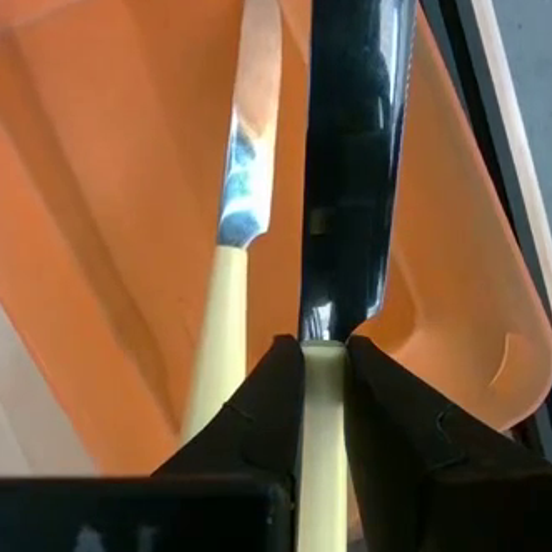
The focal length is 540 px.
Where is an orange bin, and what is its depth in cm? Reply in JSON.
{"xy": [47, 79], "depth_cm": 18.5}
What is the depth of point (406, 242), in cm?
21.0
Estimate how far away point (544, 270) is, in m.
0.221
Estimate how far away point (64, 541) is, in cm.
3.4
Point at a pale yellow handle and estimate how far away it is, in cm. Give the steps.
Position in the image: (219, 376)
Edges: (199, 342), (245, 350)
Size in pixels = sqrt((245 - 199)^2 + (350 - 342)^2) = 47 px
True size ≈ 1.3 cm
Distance = focal length * true size / size in pixels = 540 * 1.3 / 47 = 14.9 cm
